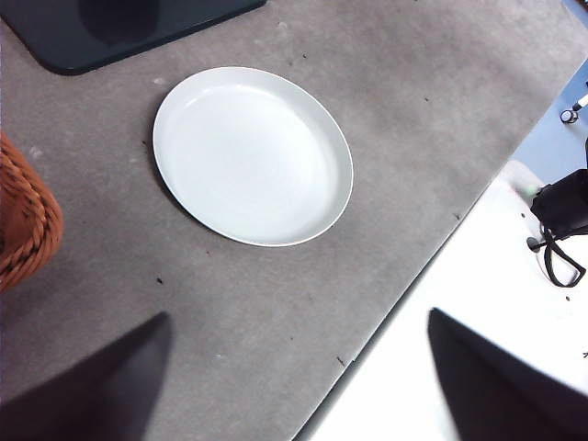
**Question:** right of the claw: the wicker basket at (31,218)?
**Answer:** No

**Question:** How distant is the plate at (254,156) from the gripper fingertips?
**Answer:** approx 11.3 in

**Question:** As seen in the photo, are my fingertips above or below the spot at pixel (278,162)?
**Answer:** Below

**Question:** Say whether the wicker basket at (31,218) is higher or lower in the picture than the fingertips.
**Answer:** Higher

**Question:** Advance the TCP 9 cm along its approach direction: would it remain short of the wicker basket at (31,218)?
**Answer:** Yes

